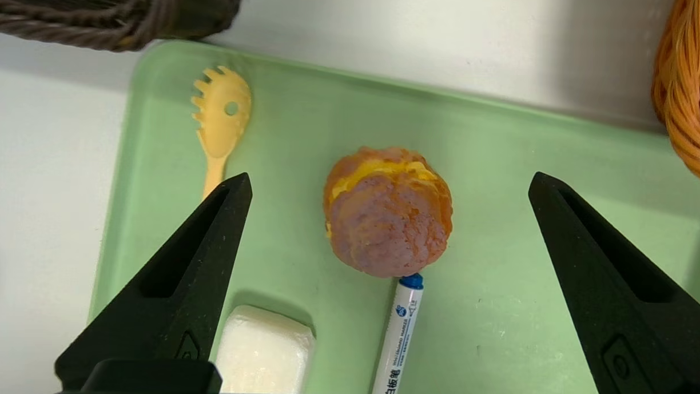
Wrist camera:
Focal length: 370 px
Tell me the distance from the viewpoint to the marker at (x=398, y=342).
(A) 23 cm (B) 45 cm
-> A
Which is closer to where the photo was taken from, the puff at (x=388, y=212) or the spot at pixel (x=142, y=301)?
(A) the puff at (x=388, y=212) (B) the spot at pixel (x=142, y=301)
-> B
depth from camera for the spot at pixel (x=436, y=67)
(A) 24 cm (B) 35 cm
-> A
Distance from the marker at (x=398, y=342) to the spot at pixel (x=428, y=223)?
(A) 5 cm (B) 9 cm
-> B
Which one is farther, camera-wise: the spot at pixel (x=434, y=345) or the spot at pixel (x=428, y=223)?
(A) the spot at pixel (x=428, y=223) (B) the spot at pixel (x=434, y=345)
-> B
